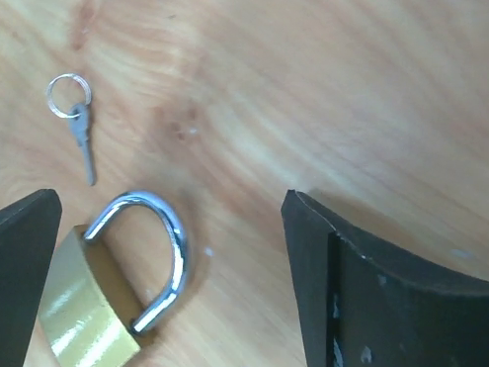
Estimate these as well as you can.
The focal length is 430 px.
What is the projected distance from the fingertips to the small key along the approach direction? Measure in mm. Write numbers in words.
Answer: seventy-three millimetres
Along the approach axis, how far is the silver shackle ahead of the jaws? Measure in mm. Write numbers in words.
Answer: twenty-five millimetres
